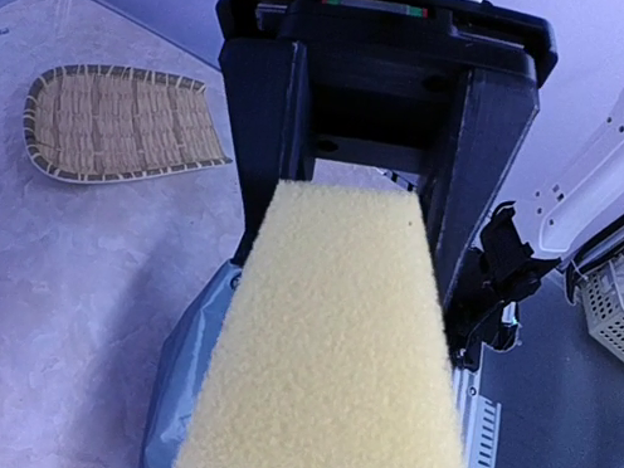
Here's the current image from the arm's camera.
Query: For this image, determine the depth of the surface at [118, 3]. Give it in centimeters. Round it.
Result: That's 63 cm.
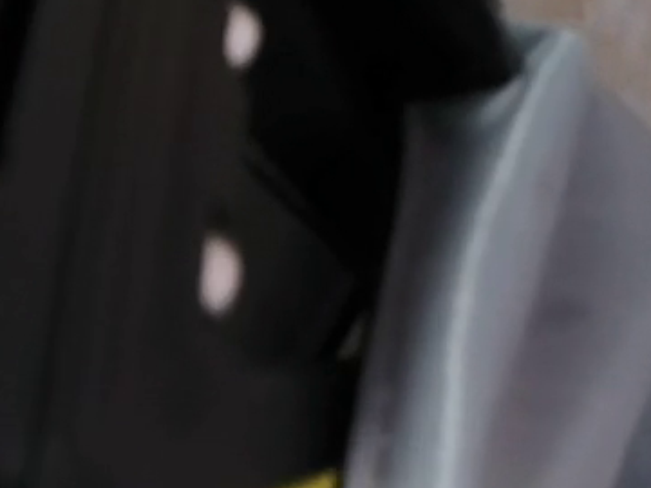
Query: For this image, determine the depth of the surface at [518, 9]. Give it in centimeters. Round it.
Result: That's 20 cm.
